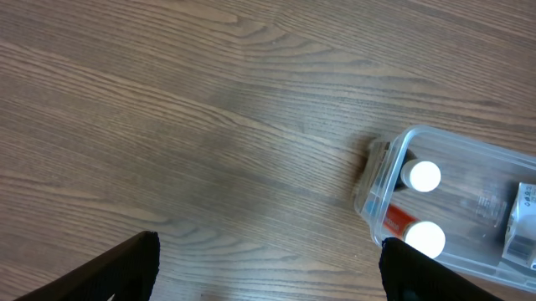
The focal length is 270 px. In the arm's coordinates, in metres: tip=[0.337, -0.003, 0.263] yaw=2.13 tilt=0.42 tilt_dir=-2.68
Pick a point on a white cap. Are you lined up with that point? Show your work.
White cap: at (425, 238)
Going straight down, the gripper lands at: (259, 168)
Gap right in the image: about 0.142 m
Gap up in the image: about -0.046 m
Image right, in the arm's axes = (cos(yaw), sin(yaw)) = (cos(2.13), sin(2.13)) = (-0.531, 0.848)
Image up, in the arm's axes = (-sin(yaw), cos(yaw)) = (-0.848, -0.531)
Move = gap right * image right + gap up * image up = 0.142 * (-0.531, 0.848) + (-0.046) * (-0.848, -0.531) = (-0.036, 0.145) m
Goal = tip + move = (0.337, -0.003) + (-0.036, 0.145) = (0.301, 0.142) m
Distance to move = sqrt((-0.036)^2 + 0.145^2) = 0.149 m
Lined up (within 0.02 m)? 0.149 >= 0.02, so no
